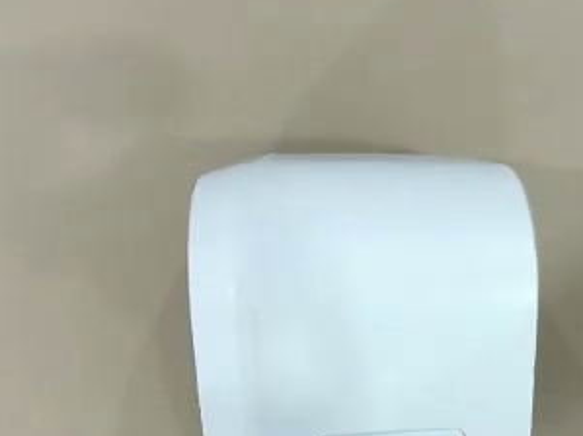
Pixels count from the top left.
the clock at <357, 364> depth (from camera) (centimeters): 8.7
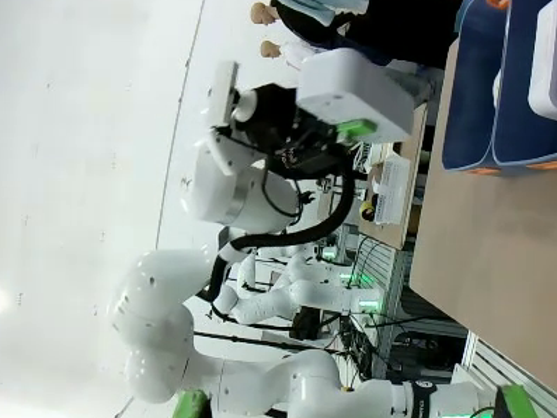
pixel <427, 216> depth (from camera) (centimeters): 113.3
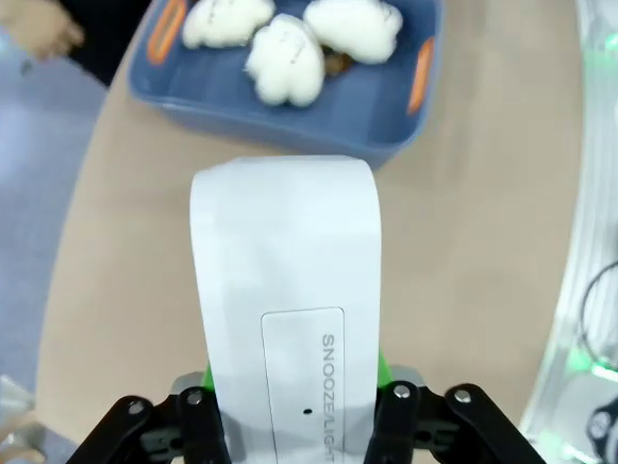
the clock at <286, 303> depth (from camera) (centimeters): 9.0
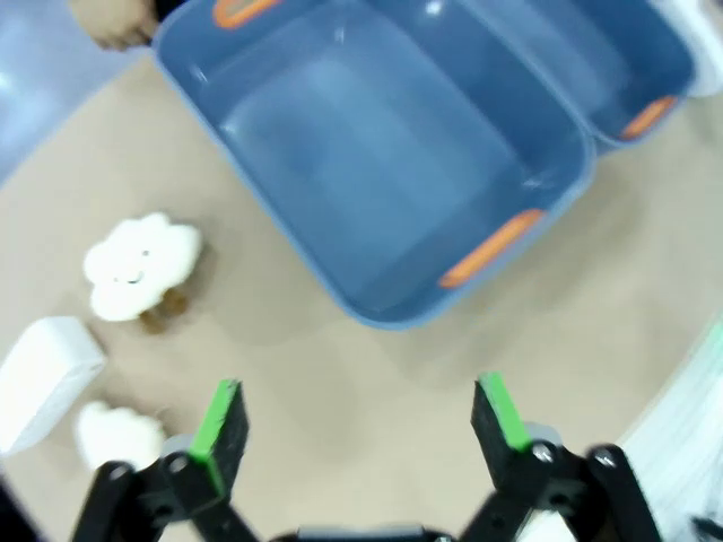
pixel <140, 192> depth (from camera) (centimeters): 31.0
